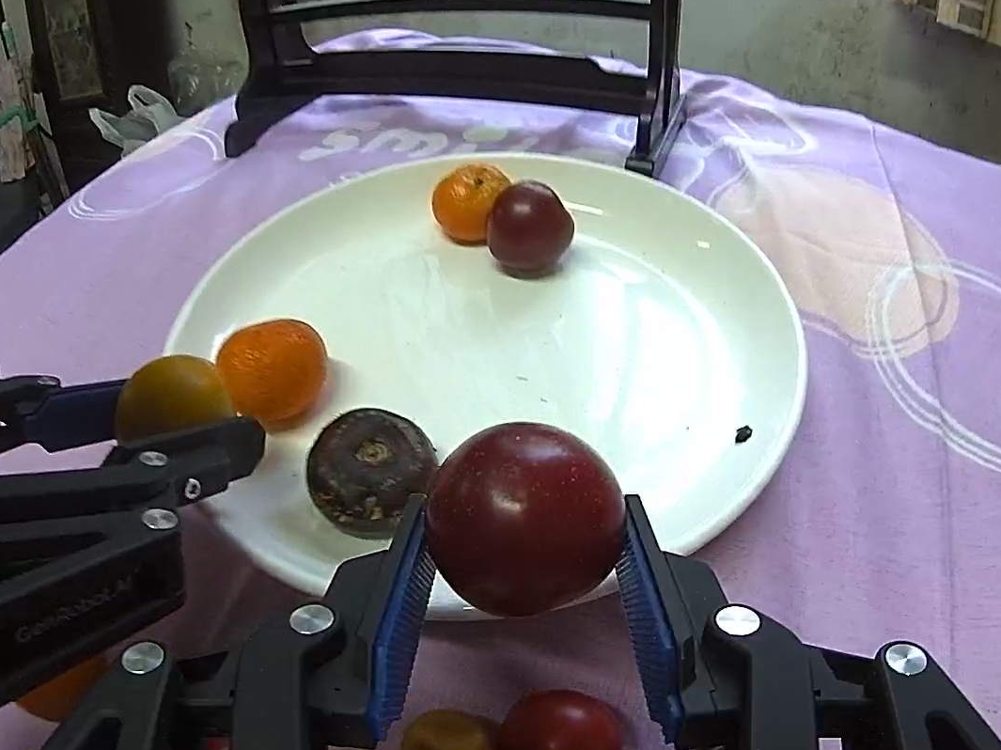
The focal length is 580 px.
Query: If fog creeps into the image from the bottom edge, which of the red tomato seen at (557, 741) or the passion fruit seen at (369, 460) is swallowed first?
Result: The red tomato.
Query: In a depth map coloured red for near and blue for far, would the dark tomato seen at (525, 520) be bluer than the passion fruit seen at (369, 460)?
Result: No.
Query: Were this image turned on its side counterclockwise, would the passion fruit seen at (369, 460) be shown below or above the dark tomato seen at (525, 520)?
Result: Below.
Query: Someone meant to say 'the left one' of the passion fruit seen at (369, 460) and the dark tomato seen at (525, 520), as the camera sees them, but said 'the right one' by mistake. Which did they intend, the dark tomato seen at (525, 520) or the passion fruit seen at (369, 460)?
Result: The passion fruit.
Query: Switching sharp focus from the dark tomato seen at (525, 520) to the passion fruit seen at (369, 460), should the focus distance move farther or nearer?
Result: Farther.
